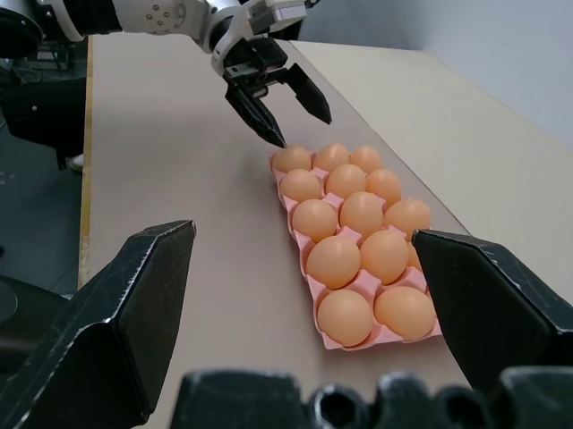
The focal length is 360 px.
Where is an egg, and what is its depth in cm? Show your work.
Pixel: (345, 317)
Edges: (322, 300), (369, 332)
Span in the image = √((369 − 322)² + (332 − 300)²) = 57 px
True span ≈ 3.8 cm
Distance = focal length × true span ÷ span in the image = 360 × 3.8 ÷ 57 = 24.0 cm
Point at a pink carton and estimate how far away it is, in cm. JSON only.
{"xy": [364, 283], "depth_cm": 27.2}
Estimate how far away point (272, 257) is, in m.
0.32
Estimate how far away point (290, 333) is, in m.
0.26
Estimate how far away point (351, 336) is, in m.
0.24
